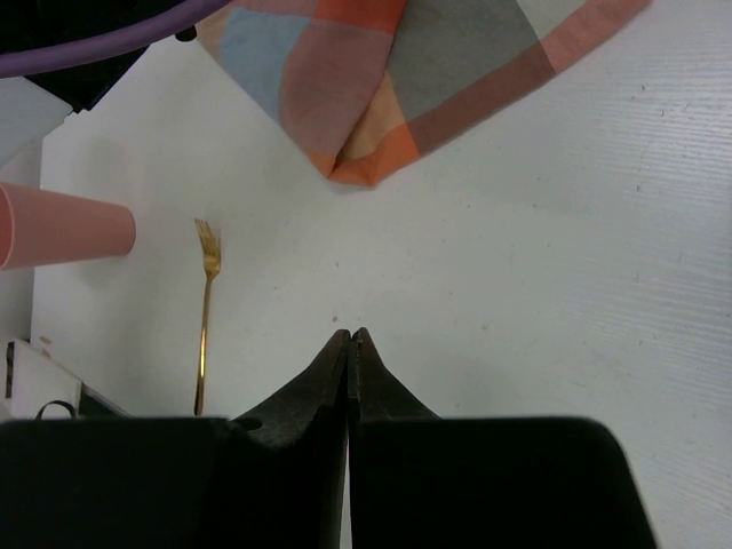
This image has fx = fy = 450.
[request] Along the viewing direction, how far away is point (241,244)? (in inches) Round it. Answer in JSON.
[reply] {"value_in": 17}
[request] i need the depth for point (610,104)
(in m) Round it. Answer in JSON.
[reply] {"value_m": 0.27}
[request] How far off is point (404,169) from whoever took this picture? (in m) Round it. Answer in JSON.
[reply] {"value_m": 0.34}
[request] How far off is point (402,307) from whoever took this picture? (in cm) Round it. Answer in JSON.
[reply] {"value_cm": 35}
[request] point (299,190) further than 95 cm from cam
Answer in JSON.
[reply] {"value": false}
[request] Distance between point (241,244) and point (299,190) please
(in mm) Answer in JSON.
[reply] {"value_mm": 86}
